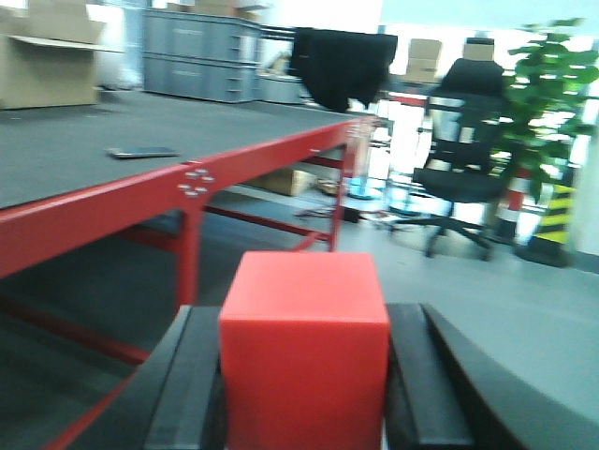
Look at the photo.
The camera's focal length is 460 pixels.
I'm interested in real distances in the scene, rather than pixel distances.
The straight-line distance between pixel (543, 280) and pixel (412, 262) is 769 mm.
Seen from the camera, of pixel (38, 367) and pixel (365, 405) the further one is pixel (38, 367).
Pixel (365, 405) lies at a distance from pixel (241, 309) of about 33 mm.
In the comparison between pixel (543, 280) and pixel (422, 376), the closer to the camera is pixel (422, 376).
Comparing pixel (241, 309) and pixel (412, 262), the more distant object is pixel (412, 262).
